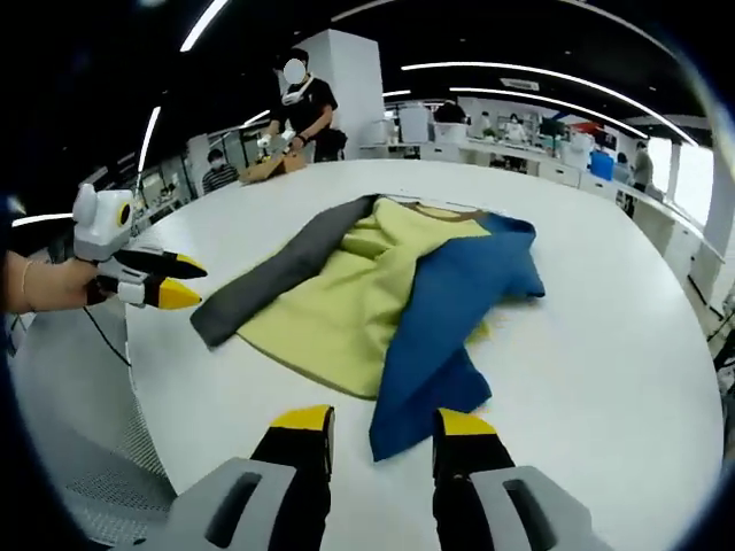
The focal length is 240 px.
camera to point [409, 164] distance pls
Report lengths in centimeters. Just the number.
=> 84.5
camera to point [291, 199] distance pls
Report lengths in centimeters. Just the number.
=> 58.9
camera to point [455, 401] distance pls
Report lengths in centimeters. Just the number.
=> 13.2
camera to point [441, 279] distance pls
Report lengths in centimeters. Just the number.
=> 18.5
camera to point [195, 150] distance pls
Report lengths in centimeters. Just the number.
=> 372.1
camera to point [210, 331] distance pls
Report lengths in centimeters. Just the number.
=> 20.3
